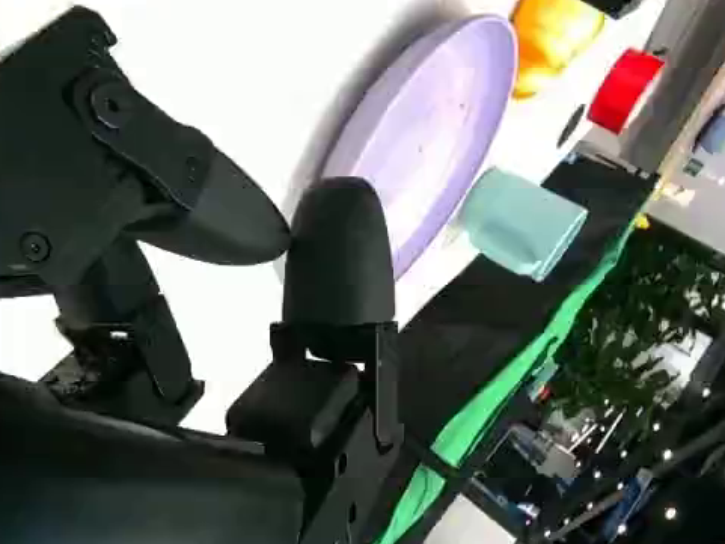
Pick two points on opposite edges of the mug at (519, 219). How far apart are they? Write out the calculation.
Actual size ≈ 8.3 cm
Endpoints: (497, 265), (537, 186)
Apparent size = sqrt((537 - 497)^2 + (265 - 186)^2) = 89 px
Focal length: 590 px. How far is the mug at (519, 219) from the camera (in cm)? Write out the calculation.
Distance = focal length * actual size / apparent size = 590 * 8.3 / 89 = 55.0 cm
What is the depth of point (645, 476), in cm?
467.0
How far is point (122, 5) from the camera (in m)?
0.167
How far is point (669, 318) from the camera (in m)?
3.740
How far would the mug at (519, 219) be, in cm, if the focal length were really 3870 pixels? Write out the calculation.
Distance = focal length * actual size / apparent size = 3870 * 8.3 / 89 = 360.9 cm
